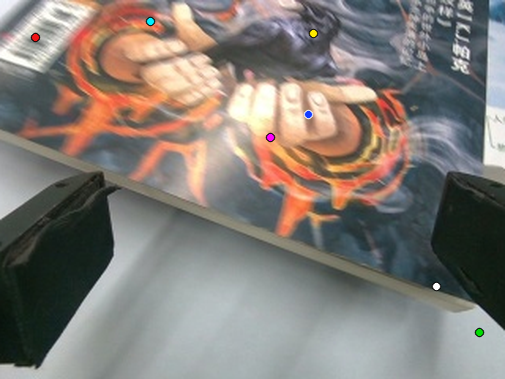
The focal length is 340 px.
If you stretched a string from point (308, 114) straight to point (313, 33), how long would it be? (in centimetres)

4.5 centimetres

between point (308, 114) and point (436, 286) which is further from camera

point (308, 114)

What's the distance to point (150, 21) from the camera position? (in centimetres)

12.7 centimetres

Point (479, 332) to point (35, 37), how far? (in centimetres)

18.4 centimetres

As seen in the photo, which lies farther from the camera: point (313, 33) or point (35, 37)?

point (313, 33)

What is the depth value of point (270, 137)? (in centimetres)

10.5 centimetres

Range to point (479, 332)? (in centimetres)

12.1 centimetres

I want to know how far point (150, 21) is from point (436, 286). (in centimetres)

12.9 centimetres

